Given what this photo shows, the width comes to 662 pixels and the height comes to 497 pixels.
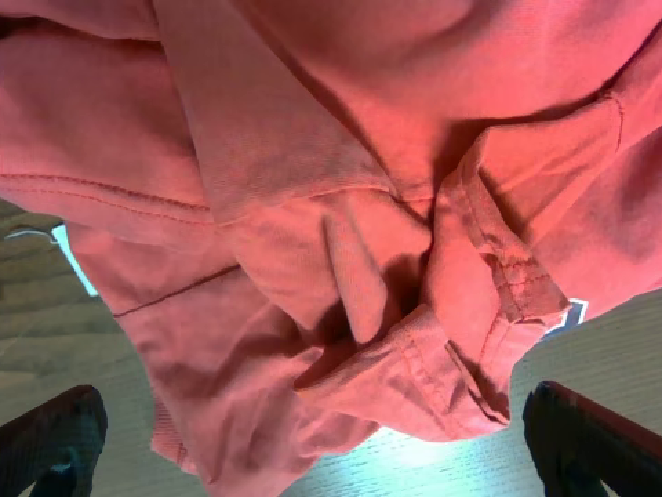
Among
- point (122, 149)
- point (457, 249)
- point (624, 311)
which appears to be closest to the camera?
point (122, 149)

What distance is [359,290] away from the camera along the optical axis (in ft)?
0.520

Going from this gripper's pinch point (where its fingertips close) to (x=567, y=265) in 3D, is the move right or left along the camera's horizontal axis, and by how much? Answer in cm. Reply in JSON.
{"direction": "right", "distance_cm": 10.0}

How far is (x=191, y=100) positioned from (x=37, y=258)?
0.330ft

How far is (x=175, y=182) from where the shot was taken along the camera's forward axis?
0.146m

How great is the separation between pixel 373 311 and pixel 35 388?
0.522 feet

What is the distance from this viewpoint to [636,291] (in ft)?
0.643

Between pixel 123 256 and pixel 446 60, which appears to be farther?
pixel 123 256

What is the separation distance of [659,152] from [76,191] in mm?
217

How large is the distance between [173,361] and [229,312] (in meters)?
0.033

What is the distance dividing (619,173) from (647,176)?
11 millimetres

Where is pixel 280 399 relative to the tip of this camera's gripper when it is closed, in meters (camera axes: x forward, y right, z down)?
(0.092, -0.017, 0.030)

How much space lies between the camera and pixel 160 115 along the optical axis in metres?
0.144

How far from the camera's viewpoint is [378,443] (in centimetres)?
23.0

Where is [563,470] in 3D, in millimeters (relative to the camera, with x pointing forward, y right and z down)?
(85, 44, 42)

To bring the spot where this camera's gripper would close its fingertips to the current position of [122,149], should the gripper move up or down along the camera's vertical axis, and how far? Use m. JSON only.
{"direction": "up", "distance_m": 0.065}

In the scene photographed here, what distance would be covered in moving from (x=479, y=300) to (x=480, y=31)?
92 millimetres

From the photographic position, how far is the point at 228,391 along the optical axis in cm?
18.5

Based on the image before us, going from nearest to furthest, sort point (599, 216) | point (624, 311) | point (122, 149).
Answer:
point (122, 149) < point (599, 216) < point (624, 311)

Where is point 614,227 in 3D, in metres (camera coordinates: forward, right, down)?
(0.183, 0.114, -0.009)

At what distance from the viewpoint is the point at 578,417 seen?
7.9cm

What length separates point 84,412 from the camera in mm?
86

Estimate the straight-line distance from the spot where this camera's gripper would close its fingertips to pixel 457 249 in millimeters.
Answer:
90

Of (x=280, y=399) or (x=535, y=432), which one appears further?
(x=280, y=399)

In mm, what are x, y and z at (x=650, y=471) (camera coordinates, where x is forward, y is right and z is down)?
(63, 45, 31)

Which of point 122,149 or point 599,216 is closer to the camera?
point 122,149

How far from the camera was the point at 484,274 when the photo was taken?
0.165 metres
